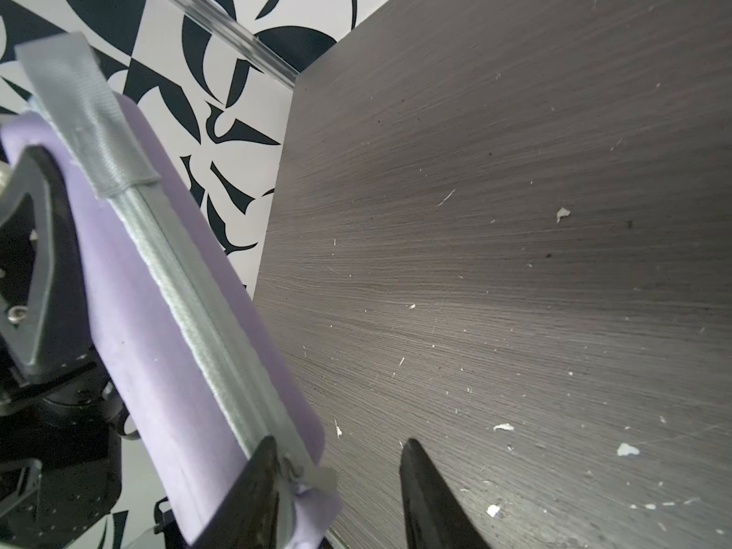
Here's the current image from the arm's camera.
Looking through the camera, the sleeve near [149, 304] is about 95 mm away.
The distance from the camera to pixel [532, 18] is 310 mm.
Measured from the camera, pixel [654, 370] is 204 mm away.
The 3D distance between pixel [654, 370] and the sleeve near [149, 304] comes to 278 mm.
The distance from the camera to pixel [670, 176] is 216 mm.
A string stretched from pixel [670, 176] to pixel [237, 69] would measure 719 mm.
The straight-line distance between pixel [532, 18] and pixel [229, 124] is 553 mm.
